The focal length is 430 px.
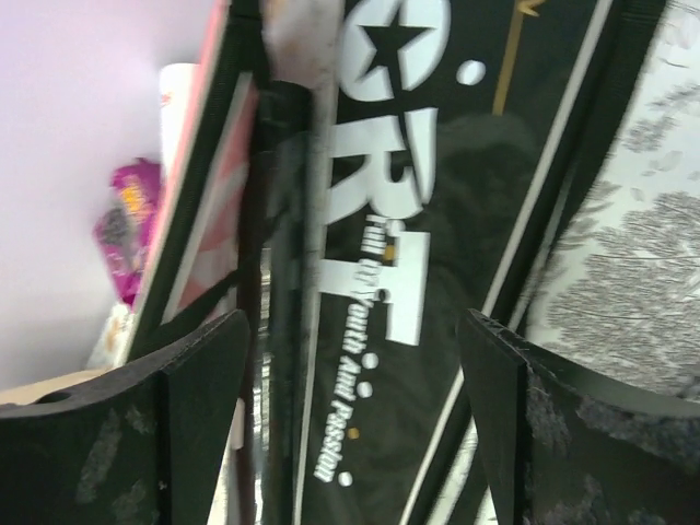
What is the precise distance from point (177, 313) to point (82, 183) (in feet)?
1.407

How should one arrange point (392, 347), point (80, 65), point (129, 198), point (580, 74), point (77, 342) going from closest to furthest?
point (580, 74) → point (392, 347) → point (80, 65) → point (129, 198) → point (77, 342)

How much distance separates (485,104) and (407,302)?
0.479 feet

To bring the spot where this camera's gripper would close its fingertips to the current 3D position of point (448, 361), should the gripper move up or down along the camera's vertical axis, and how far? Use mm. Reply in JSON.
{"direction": "down", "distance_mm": 45}

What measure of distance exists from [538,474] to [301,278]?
0.323m

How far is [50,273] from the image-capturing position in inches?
25.03

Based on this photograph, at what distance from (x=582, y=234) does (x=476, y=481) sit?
0.175 metres

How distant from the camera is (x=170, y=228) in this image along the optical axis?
9.27 inches

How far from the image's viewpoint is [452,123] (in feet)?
0.972

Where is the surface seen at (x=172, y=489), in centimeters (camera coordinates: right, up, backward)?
(-3.9, -4.8, -9.1)

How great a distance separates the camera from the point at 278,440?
376 millimetres

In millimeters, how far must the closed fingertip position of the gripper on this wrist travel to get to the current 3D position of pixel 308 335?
256

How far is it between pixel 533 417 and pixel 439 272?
215 millimetres

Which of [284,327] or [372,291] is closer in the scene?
[372,291]

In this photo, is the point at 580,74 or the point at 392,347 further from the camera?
the point at 392,347

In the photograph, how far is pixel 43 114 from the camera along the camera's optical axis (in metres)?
0.469

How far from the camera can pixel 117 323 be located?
72.7 cm

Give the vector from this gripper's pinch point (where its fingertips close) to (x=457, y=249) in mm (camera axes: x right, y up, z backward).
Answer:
(72, 31, -143)

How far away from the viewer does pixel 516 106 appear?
0.873ft

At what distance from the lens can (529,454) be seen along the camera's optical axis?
90 millimetres

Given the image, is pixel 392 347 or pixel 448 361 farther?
pixel 392 347

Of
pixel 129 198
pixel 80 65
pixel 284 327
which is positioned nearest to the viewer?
pixel 284 327

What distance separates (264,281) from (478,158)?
0.646 ft

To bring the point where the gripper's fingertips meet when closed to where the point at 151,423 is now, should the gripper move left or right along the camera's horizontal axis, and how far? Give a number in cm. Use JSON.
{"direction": "left", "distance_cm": 3.8}

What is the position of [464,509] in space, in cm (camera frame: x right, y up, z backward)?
(7.5, -16.5, -28.9)

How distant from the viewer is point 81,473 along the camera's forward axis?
6.2 centimetres

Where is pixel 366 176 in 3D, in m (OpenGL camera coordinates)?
(0.010, 0.074, -0.349)
